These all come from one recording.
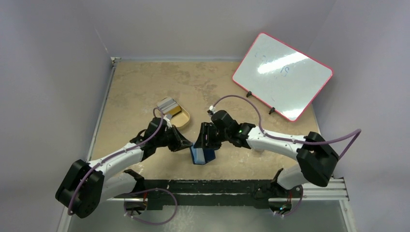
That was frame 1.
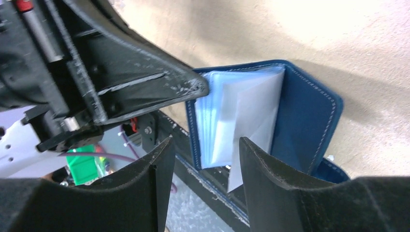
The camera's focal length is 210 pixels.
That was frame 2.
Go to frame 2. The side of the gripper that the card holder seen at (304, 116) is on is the right.
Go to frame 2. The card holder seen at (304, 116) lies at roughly 17.8 cm from the camera.
